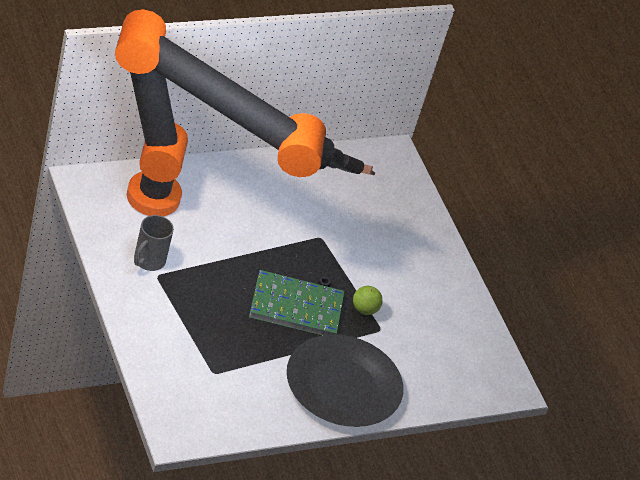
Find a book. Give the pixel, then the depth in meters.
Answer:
(296, 304), 4.990 meters

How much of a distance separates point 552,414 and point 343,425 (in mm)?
1499

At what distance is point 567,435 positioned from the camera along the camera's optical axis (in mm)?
6091

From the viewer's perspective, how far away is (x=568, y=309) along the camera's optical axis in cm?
644.1

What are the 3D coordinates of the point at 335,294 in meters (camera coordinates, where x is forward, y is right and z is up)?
(5.039, 0.036, -0.126)

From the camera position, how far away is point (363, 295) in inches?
196.85

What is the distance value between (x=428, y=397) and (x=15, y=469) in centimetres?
126.4

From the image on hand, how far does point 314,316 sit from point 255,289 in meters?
0.15

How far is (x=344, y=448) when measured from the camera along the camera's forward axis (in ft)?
19.31

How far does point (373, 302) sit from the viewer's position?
16.398 feet

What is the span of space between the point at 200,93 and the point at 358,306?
0.63 m

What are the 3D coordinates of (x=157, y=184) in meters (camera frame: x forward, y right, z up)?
(5.076, -0.380, 0.130)

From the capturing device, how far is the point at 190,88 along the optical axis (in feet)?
15.79

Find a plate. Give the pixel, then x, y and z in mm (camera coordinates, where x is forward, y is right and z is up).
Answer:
(345, 380), at (4884, 57, -316)

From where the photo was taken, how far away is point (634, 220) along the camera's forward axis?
6777 mm

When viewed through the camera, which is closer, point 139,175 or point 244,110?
point 244,110

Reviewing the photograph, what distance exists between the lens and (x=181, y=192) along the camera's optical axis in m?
5.15

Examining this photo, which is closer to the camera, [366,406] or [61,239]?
[366,406]

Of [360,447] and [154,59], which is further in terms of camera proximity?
[360,447]
